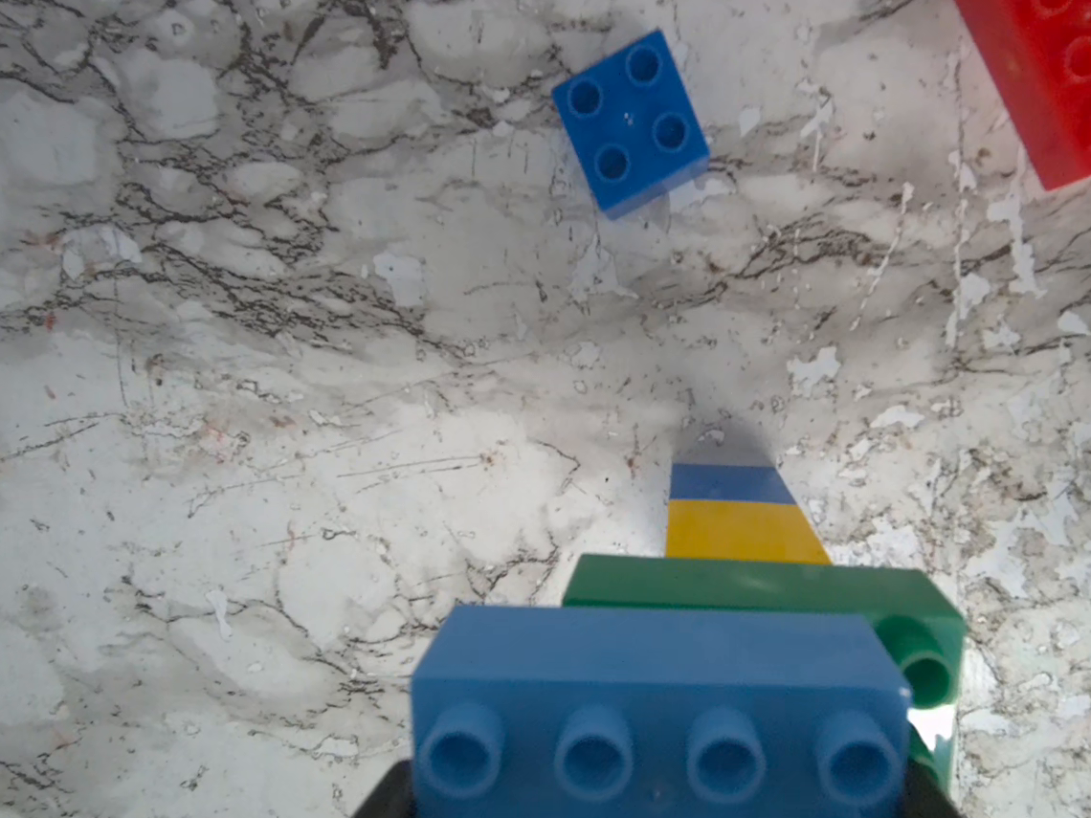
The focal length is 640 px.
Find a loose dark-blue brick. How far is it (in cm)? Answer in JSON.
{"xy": [632, 122], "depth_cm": 16.1}
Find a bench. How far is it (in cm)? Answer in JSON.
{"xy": [112, 434], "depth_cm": 20.7}
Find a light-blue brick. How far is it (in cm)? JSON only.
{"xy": [656, 762], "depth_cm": 8.0}
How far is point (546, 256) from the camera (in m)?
0.189
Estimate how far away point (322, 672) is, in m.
0.215
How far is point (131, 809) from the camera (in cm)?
22.9
